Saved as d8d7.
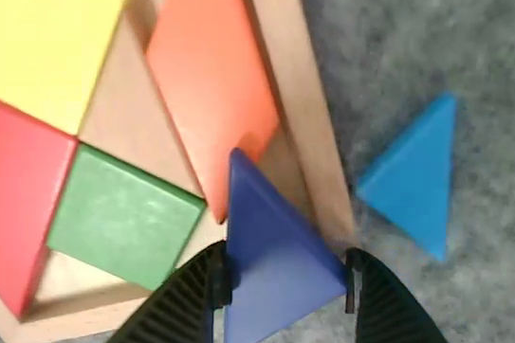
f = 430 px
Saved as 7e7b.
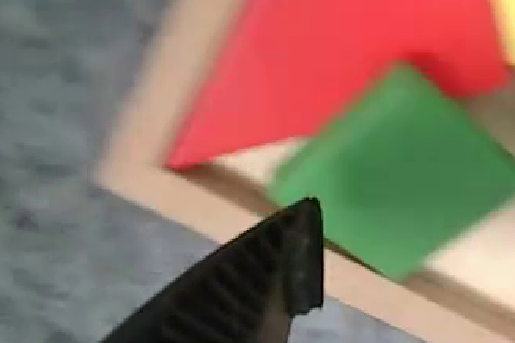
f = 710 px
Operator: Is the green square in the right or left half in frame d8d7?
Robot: left
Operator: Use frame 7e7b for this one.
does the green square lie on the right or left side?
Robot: right
